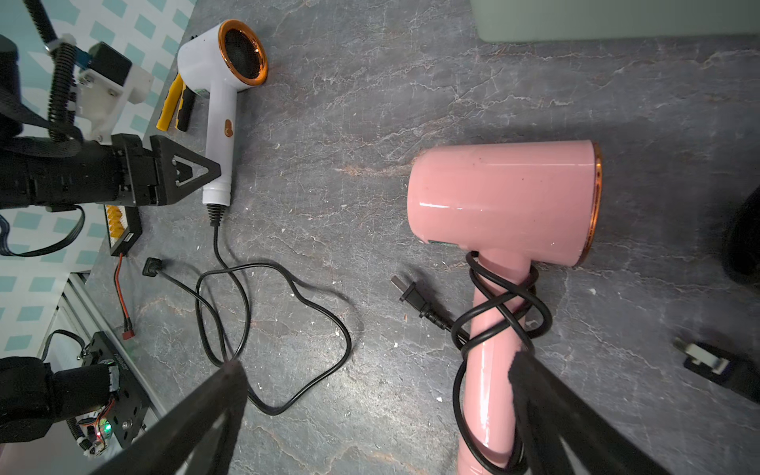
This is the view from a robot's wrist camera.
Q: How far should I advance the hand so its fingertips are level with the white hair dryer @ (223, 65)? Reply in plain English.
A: Measured along the approach axis, the fingertips are short of the white hair dryer @ (223, 65) by 13in.
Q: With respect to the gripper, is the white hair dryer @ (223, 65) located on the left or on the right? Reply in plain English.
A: To line up with the white hair dryer @ (223, 65), the gripper must shift left.
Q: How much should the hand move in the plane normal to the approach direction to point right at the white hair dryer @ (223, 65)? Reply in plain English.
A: The in-plane displacement from the gripper axis to the white hair dryer @ (223, 65) amounts to 8in to the left and 4in up.
